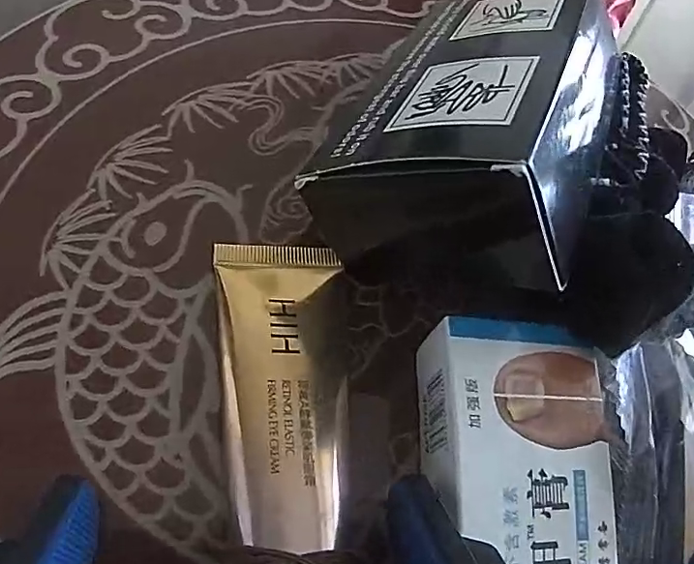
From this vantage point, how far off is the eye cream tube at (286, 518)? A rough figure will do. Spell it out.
one hundred six millimetres
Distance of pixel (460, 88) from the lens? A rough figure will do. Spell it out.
one hundred thirty-one millimetres
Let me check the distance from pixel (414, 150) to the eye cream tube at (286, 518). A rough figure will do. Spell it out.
seventy-six millimetres
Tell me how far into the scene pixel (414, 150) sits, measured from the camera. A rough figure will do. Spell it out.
one hundred eighteen millimetres
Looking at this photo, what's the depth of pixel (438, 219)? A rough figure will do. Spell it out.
one hundred twenty millimetres
